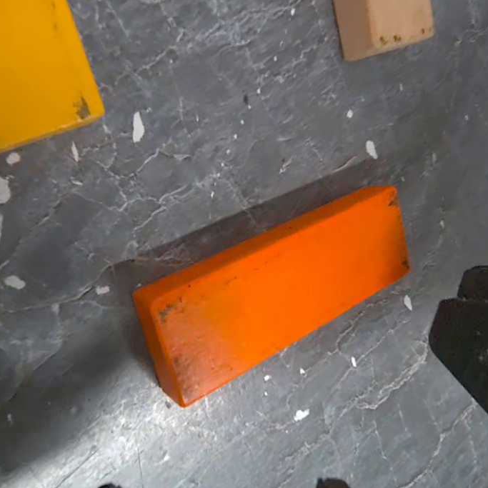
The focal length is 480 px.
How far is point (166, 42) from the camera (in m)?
0.125
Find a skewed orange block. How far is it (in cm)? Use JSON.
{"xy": [224, 313], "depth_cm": 12.2}
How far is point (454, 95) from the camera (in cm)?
18.3
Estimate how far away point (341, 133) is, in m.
0.155
